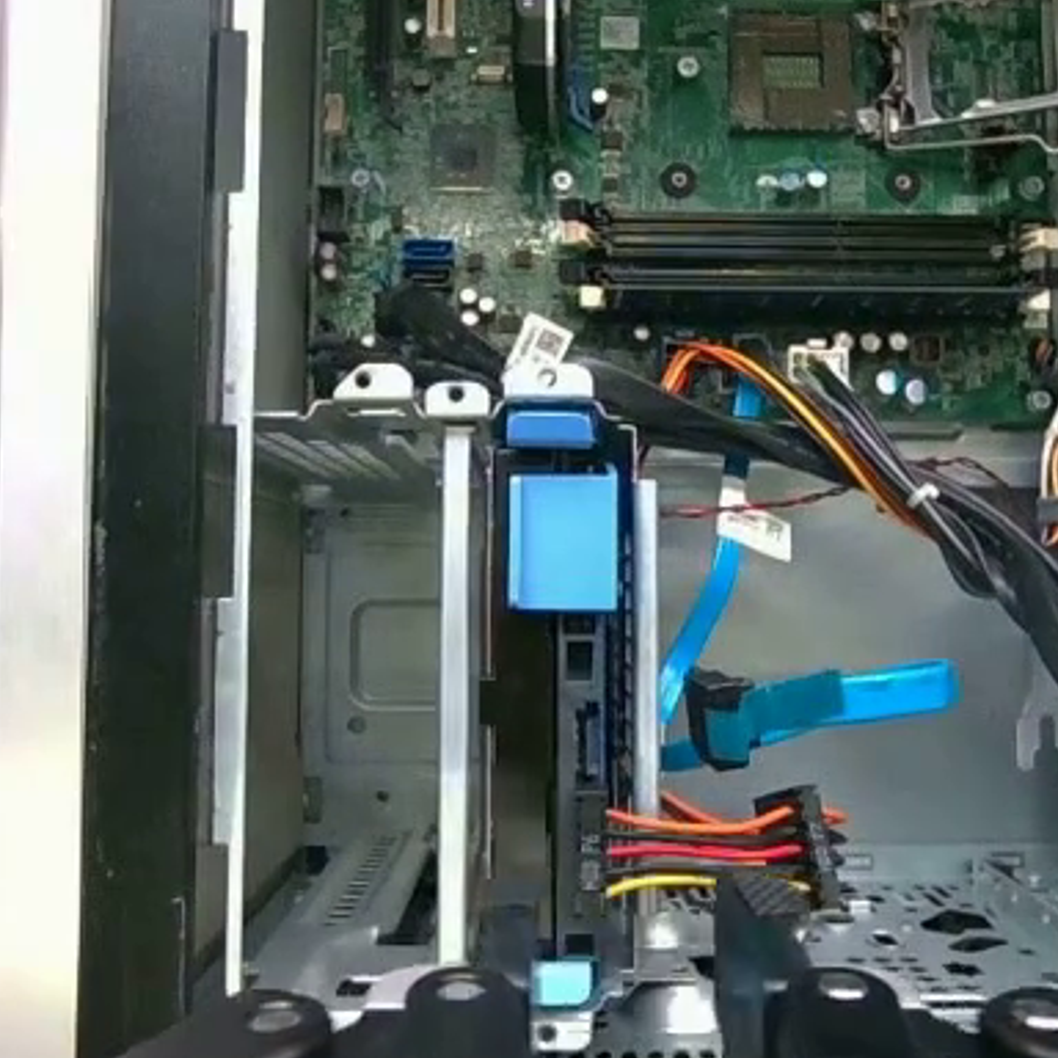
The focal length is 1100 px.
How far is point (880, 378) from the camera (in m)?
0.349
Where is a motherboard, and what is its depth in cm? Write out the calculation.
Location: (613, 95)
Edges: (320, 105), (1022, 124)
Size in the image = √((1022 - 320)² + (124 - 105)²) = 702 px
True size ≈ 23.1 cm
Depth = focal length × true size / size in the image = 1100 × 23.1 / 702 = 36.2 cm
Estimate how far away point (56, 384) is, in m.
0.373
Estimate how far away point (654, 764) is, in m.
0.219
